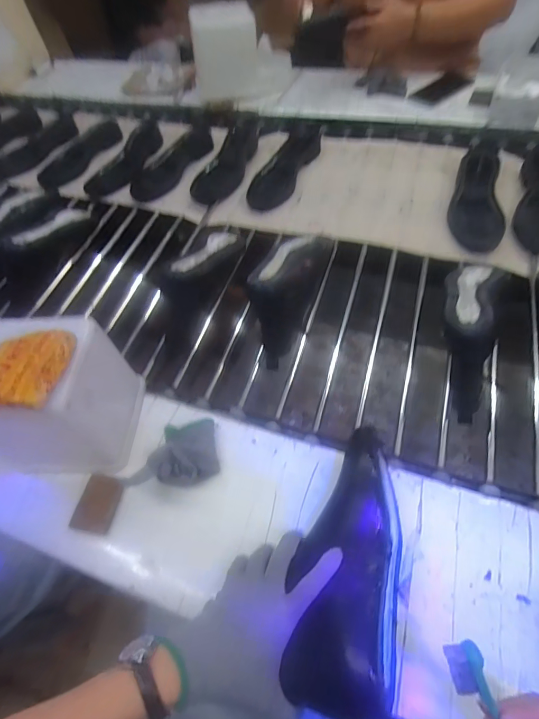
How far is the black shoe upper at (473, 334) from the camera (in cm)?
59.6
